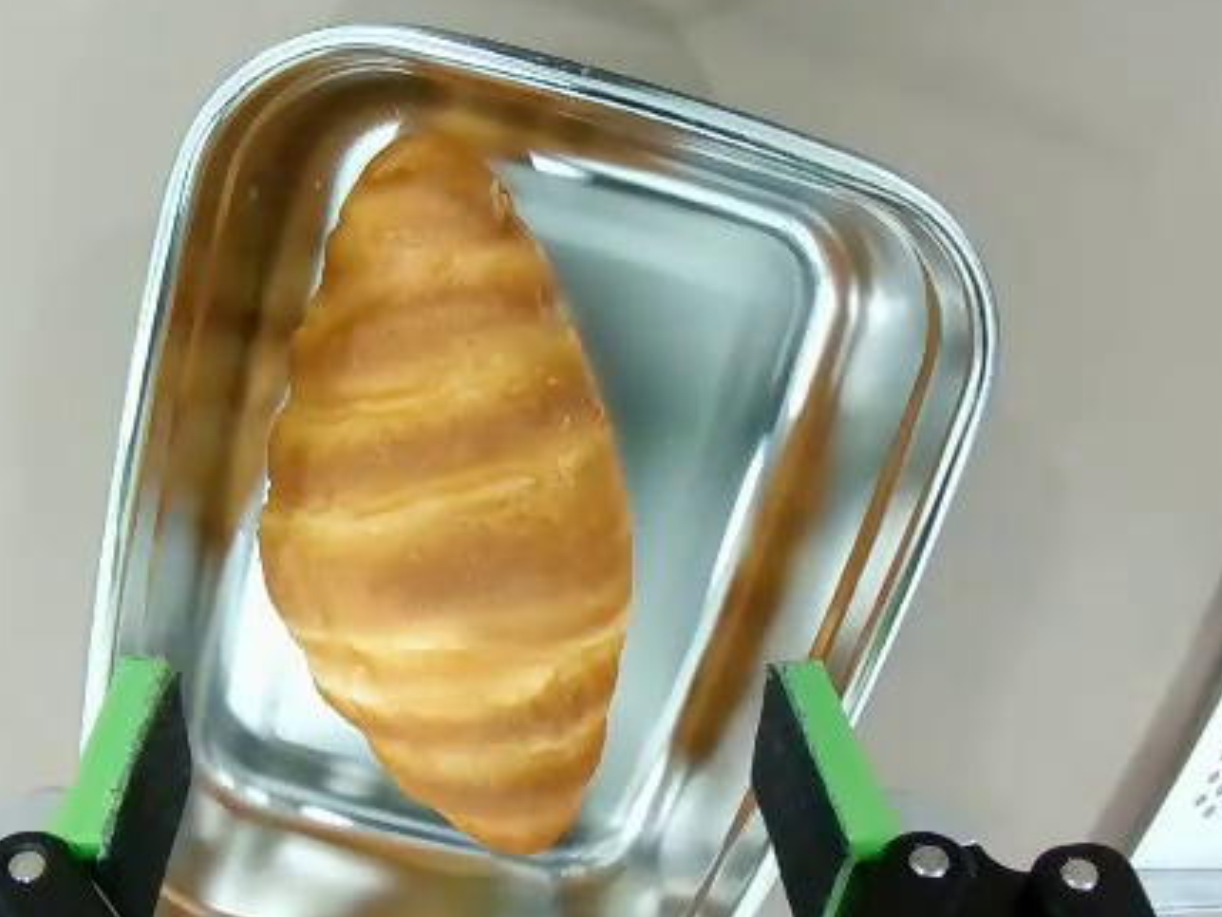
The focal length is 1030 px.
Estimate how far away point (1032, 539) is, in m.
0.21
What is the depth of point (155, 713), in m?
0.11
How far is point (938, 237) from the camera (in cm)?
14.1
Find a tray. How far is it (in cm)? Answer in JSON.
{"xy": [784, 317], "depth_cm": 19.5}
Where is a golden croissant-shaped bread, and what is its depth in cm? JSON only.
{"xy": [448, 559], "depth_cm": 16.8}
